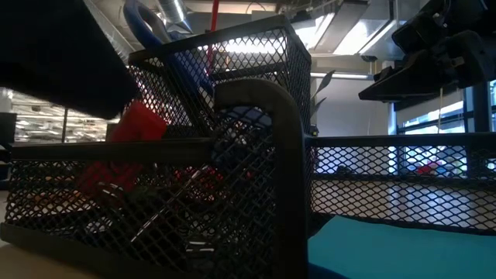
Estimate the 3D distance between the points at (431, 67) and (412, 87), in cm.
3.1
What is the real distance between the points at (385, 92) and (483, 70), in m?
0.101
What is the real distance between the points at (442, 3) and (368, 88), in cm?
16.4
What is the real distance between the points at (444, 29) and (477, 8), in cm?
8.2
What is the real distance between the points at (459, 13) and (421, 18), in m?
0.070
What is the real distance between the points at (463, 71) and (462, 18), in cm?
11.6
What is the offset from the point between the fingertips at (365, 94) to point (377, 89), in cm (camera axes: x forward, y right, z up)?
-2.2, 0.7, 0.3
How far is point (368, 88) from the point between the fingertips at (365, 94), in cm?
2.5
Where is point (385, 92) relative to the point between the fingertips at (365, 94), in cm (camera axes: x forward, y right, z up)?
-2.4, 1.7, -0.2
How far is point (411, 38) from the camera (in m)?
0.373
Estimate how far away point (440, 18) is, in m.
0.335
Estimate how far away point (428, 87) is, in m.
0.337
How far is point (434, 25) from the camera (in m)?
0.337
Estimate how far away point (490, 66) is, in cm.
36.7
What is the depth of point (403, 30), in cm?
37.6
